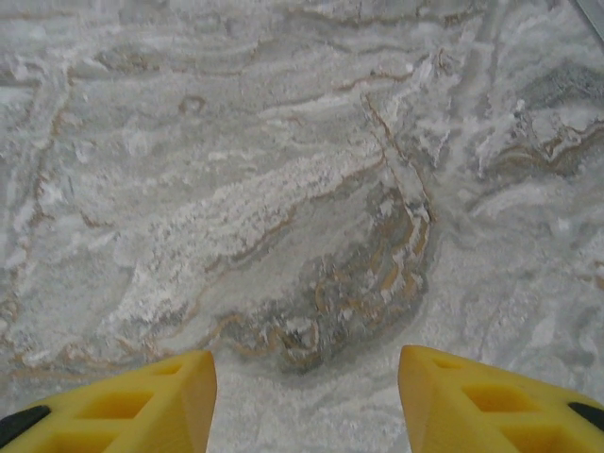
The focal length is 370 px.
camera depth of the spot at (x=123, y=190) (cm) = 19
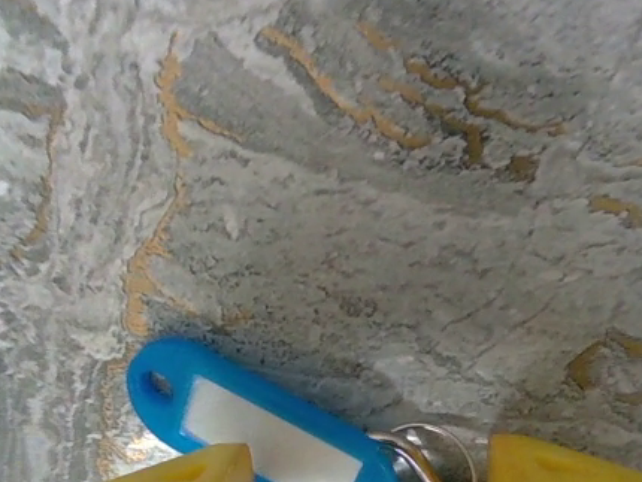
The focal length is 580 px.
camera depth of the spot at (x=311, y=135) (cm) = 8
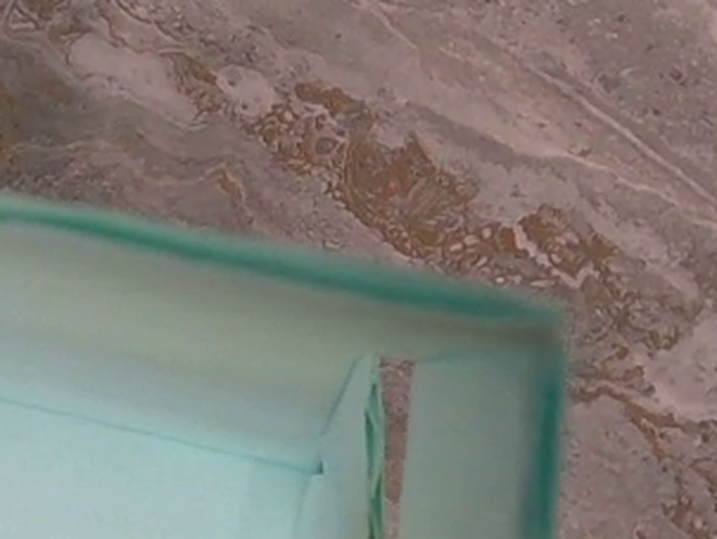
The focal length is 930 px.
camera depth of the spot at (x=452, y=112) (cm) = 25
